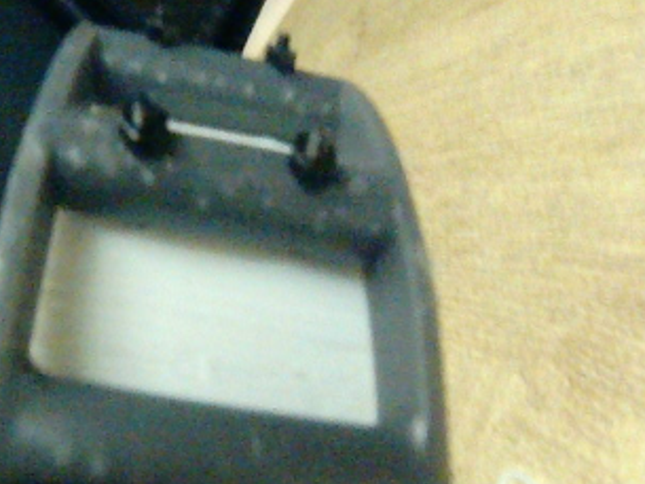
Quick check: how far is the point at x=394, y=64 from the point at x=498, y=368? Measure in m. 0.244
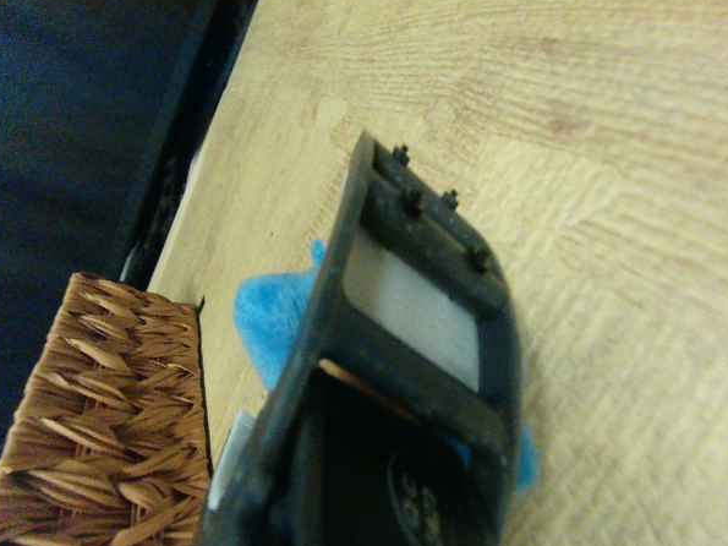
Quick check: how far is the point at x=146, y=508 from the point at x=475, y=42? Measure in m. 0.218
